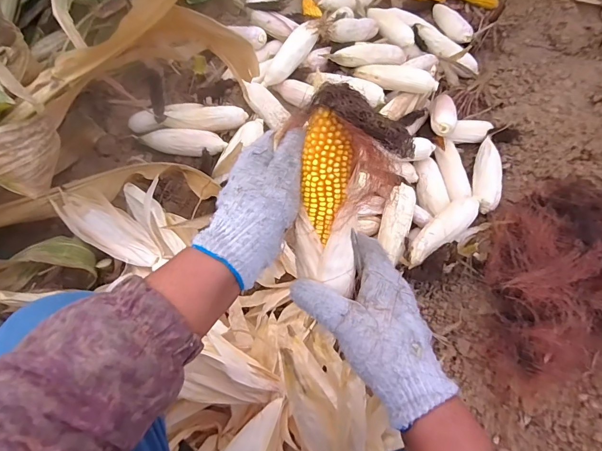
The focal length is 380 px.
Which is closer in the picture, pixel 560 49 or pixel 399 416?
pixel 399 416

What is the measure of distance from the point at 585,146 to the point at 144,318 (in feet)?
3.324

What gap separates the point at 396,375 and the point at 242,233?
0.161 meters

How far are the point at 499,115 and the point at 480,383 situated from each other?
0.661 metres

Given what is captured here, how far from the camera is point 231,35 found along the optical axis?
24.16 inches

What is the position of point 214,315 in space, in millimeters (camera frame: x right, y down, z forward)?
(-71, 72, 304)

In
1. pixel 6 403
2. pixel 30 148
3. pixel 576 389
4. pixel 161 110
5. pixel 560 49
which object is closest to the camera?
pixel 6 403

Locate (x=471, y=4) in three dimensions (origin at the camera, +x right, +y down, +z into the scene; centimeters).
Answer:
(52.8, -69.2, 116.3)

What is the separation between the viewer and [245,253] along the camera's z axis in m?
0.294

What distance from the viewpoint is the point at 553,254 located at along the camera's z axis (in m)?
0.741

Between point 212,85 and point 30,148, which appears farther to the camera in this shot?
point 212,85

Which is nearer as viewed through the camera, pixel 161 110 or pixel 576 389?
pixel 576 389

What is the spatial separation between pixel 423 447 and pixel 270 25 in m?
0.956

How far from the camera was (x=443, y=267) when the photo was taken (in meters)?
0.789

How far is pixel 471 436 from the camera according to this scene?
0.291m

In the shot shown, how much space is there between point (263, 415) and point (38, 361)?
1.210ft

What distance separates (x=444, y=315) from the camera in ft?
2.666

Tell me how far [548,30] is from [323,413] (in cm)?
118.2

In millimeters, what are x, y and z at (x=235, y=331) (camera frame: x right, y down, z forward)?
(-127, 200, 721)

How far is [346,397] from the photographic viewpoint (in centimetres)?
48.8

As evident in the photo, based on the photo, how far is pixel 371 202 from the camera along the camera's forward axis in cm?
86.0

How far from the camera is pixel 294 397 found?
50.9cm

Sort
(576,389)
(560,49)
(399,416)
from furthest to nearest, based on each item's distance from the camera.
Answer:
(560,49), (576,389), (399,416)
